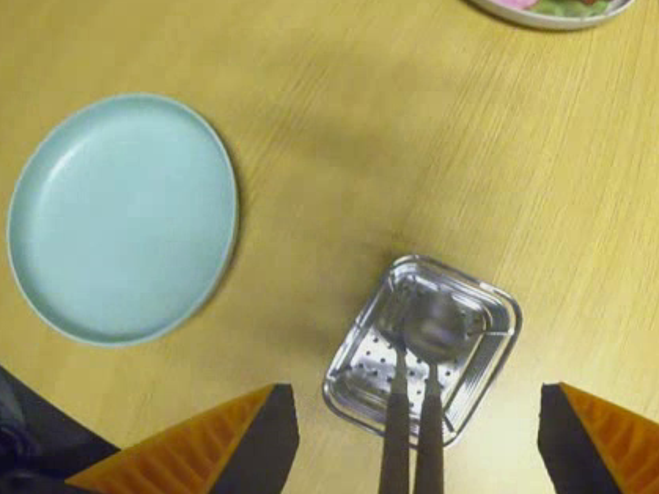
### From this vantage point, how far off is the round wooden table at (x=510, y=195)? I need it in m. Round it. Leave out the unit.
0.34

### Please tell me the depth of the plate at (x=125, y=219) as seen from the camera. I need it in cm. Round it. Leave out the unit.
38

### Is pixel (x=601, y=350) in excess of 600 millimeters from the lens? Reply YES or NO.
NO

